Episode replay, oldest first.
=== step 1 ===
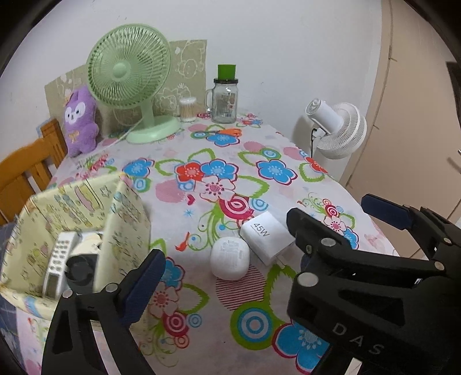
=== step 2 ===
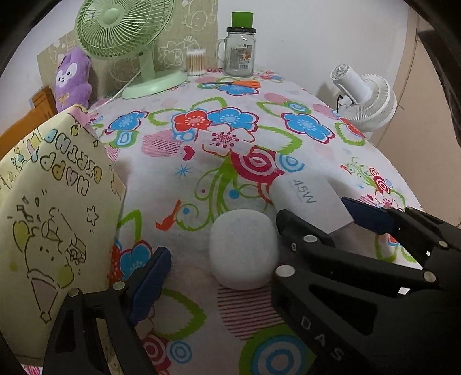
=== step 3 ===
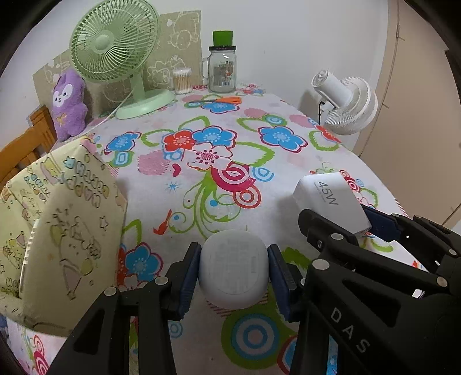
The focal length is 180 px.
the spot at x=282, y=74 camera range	21.7 inches
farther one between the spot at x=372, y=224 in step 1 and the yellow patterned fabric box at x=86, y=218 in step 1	The spot at x=372, y=224 in step 1
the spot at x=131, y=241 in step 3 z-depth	6.1 inches
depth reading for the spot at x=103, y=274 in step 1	3.6 inches
